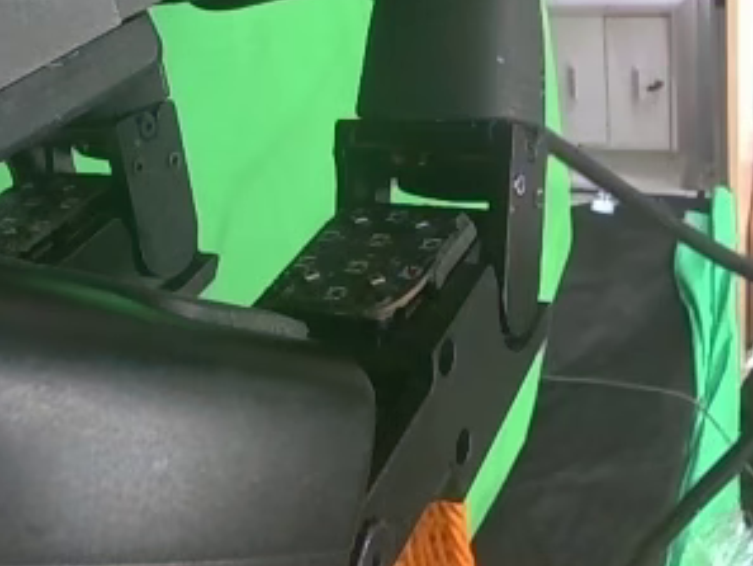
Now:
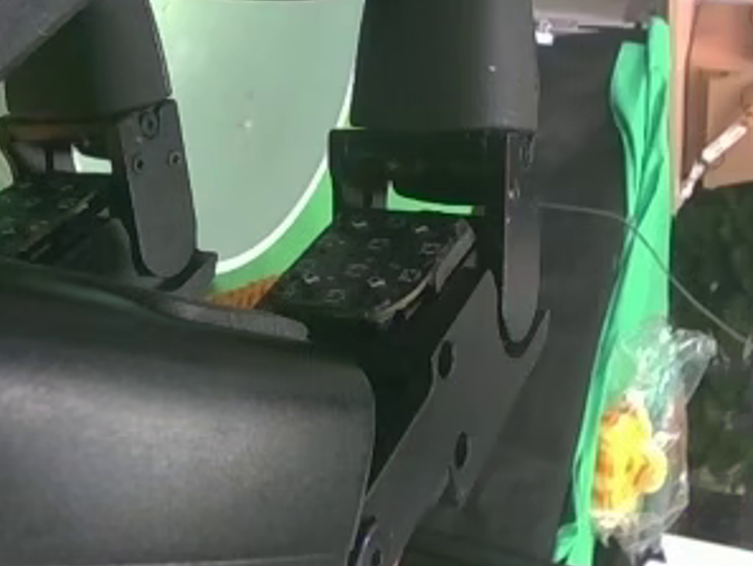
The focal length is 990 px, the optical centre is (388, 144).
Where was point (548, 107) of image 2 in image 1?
[610, 277]
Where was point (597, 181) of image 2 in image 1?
[663, 358]
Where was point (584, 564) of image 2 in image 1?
out of view
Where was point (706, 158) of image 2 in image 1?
out of view
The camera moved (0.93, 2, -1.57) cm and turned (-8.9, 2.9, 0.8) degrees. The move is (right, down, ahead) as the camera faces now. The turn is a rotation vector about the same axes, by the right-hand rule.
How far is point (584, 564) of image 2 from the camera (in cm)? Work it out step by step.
Same point in image 1: out of view, so can't triangulate
Estimated depth ≈ 104.6 cm
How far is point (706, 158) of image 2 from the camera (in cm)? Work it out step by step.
Same point in image 1: out of view, so can't triangulate
Estimated depth ≈ 253.8 cm
